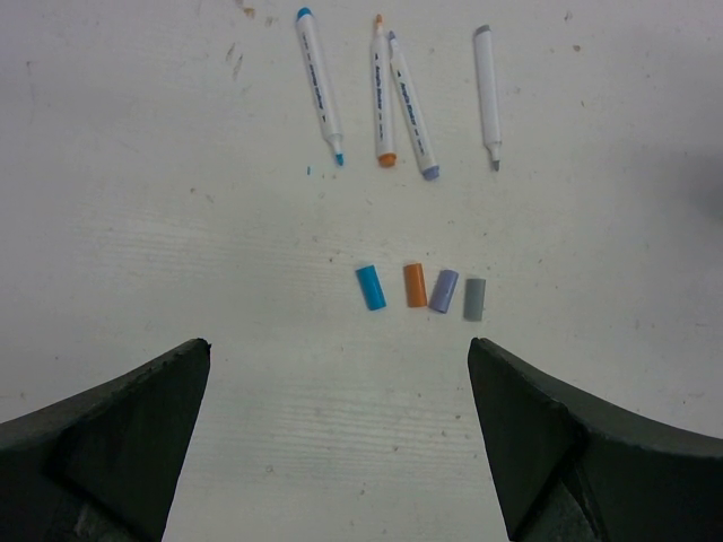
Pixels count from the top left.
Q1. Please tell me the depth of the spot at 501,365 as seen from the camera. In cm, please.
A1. The distance between the lens and the spot at 501,365 is 11.7 cm.

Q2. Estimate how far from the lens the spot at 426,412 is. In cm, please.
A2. The spot at 426,412 sits 31.2 cm from the camera.

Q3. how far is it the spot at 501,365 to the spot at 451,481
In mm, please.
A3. Measured in 3D, the distance from the spot at 501,365 to the spot at 451,481 is 233 mm.

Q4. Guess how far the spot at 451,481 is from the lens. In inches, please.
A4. The camera sees the spot at 451,481 at a depth of 12.3 in.

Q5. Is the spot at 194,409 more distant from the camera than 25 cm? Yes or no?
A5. no

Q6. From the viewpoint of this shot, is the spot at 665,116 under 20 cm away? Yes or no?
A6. no

